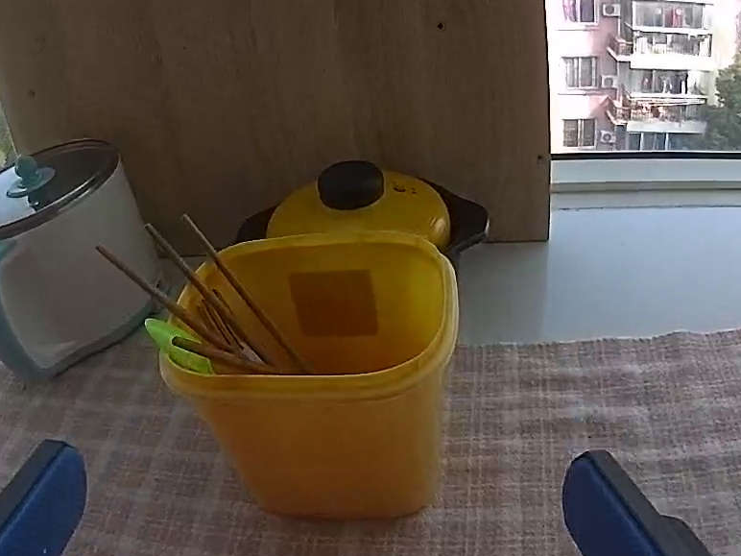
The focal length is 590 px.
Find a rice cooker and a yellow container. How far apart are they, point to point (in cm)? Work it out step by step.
Rice cooker: at (44, 295), depth: about 46.0 cm
Yellow container: at (343, 442), depth: about 27.9 cm
Difference across the image: about 25.1 cm
Depth difference = 46.0 - 27.9 = 18.1 cm
Straight-line distance = sqrt(difference across the image^2 + depth difference^2) = sqrt(25.1^2 + 18.1^2) = 30.9 cm
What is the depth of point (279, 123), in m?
0.53
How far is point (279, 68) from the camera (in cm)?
49.8
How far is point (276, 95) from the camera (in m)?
0.51
